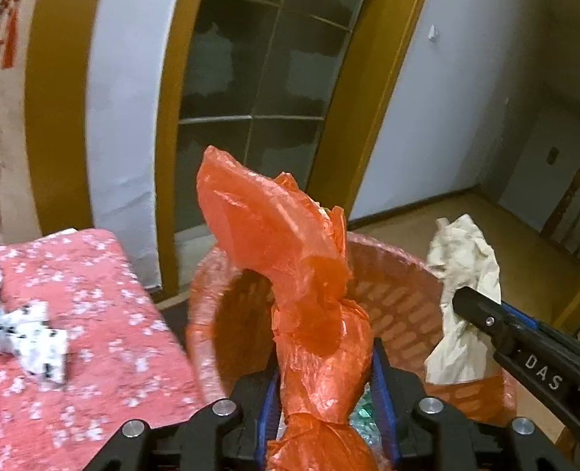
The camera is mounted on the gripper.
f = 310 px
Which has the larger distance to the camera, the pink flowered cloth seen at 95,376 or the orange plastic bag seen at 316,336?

The pink flowered cloth

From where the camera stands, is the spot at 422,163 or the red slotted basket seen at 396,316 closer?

The red slotted basket seen at 396,316

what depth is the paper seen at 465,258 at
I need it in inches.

About 7.1 in

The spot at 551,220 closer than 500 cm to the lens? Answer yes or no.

Yes

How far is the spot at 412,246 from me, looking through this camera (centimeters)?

About 182.1 cm

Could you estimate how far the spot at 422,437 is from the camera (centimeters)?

About 5.9 cm

